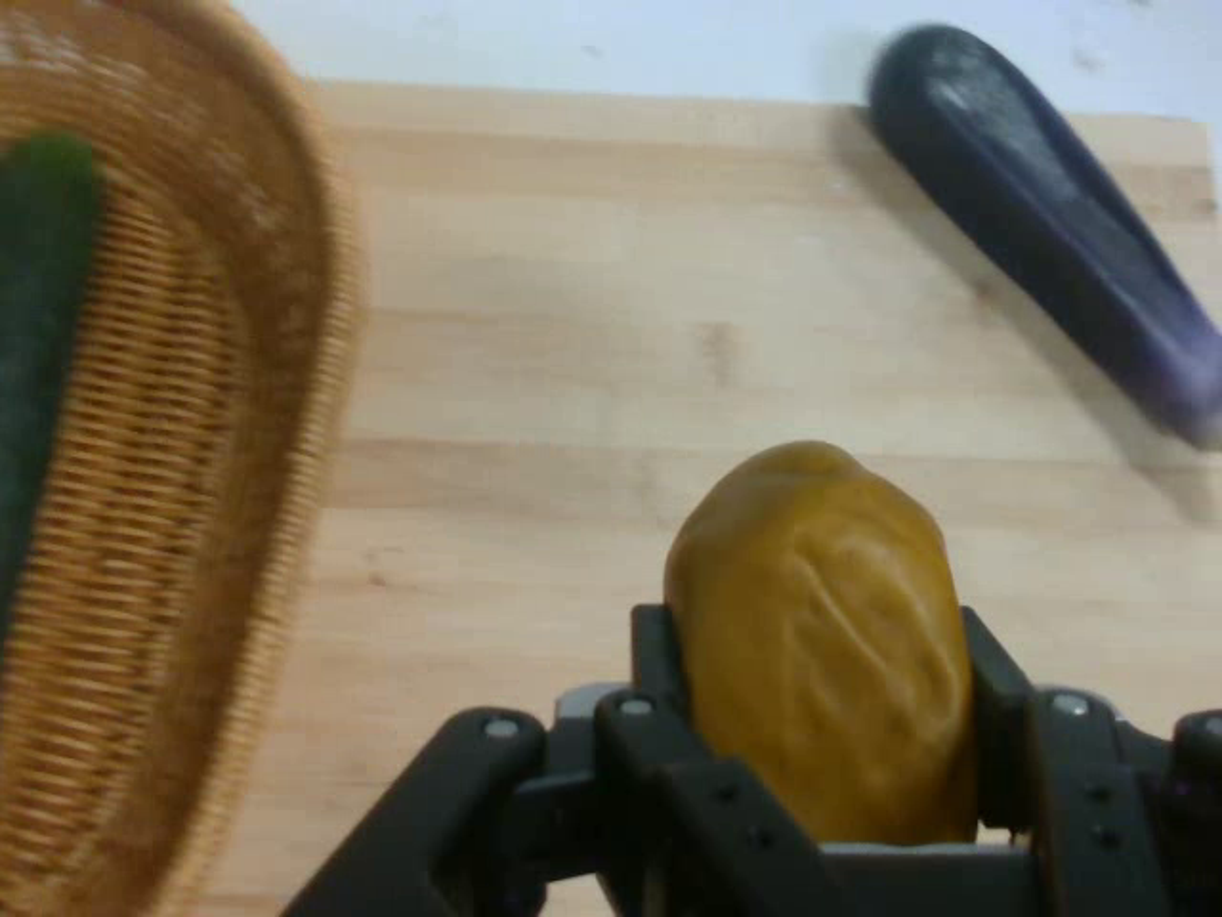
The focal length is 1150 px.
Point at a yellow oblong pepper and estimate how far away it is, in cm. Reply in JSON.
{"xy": [812, 600], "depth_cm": 14.9}
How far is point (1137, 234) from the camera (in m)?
0.384
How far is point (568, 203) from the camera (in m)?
0.421
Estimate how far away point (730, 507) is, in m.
0.169
